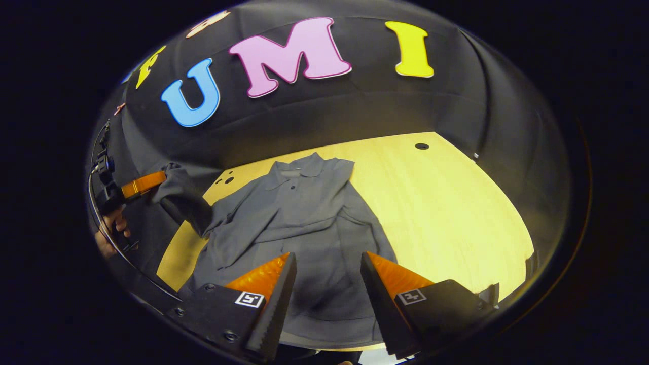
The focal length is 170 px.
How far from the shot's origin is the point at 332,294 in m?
0.206

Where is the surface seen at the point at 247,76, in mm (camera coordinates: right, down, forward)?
(-267, -427, 386)

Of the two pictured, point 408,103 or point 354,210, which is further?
point 408,103

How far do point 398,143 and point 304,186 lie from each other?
41.3 cm

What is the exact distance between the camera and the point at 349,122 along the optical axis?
1.925 ft

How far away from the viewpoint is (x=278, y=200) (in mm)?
478

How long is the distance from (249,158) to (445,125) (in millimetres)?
962

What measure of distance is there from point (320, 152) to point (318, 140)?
0.190 ft

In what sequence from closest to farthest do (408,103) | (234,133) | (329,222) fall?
(329,222) < (408,103) < (234,133)

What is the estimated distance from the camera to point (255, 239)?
1.144 ft

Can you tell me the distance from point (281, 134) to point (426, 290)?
0.685 m

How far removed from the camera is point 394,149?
0.553 m

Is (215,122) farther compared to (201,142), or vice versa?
(201,142)

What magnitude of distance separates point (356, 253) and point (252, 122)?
24.45 inches

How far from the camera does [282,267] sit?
0.116 m

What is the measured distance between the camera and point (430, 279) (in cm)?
18.4

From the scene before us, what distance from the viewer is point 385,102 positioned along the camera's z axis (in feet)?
1.639

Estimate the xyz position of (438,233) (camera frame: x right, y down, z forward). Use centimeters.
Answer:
(22.3, 10.5, 25.1)

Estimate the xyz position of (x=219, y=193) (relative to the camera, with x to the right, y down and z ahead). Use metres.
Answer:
(-0.492, 0.039, 0.639)

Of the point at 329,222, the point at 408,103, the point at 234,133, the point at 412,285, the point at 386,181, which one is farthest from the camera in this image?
the point at 234,133

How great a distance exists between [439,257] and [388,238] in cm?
11.4

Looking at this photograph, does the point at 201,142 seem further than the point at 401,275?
Yes

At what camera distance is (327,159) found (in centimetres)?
56.6
